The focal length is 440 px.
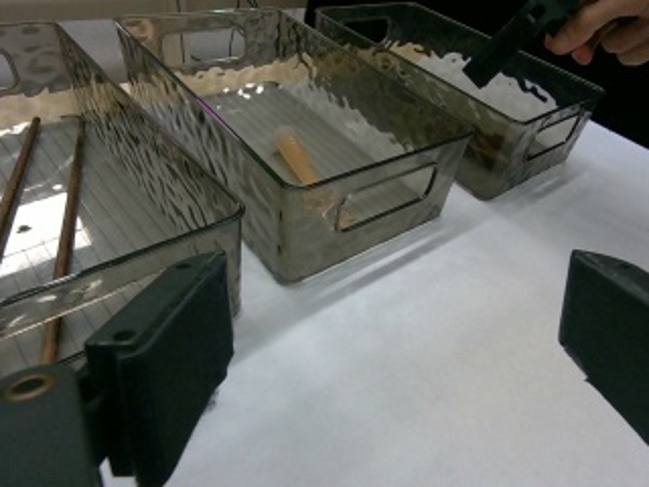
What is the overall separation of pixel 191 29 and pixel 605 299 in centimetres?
41.7

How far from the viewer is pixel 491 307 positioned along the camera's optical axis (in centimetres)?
28.1

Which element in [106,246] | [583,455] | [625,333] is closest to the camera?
[625,333]

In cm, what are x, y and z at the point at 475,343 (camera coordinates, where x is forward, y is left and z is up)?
(25.9, -9.1, -6.1)

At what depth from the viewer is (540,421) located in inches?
8.87

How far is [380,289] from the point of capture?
283mm

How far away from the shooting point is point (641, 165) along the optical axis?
0.46 m

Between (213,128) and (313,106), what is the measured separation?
190 millimetres

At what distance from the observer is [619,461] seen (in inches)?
8.35

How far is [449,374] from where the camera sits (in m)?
0.24

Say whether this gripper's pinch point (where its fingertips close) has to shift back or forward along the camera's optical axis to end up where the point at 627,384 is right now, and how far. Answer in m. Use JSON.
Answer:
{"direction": "back", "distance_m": 0.037}

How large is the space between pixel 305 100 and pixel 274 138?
7.5 cm

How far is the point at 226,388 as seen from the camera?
22.5 cm

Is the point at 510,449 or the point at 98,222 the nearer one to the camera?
the point at 510,449

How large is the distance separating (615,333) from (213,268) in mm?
79

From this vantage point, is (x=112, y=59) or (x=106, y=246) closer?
(x=106, y=246)

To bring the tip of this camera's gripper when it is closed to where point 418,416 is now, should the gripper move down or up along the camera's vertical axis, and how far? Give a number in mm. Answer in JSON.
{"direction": "down", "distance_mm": 81}

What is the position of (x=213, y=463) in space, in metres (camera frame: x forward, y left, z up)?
(0.198, 0.048, -0.097)

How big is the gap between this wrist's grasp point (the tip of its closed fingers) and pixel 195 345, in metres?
0.05

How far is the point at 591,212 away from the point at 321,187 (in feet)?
0.92

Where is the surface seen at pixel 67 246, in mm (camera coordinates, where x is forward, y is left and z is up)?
(276, 153, -2)

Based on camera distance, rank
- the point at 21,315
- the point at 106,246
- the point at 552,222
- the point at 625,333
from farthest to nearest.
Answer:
the point at 552,222 > the point at 106,246 > the point at 21,315 > the point at 625,333

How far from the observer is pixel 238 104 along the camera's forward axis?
1.435 ft

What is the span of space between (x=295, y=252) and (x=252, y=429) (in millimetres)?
97

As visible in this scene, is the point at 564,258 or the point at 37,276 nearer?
the point at 37,276

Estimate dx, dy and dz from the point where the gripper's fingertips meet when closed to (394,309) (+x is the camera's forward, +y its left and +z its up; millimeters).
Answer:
(160, -24, -34)

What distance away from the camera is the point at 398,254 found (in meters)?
0.31
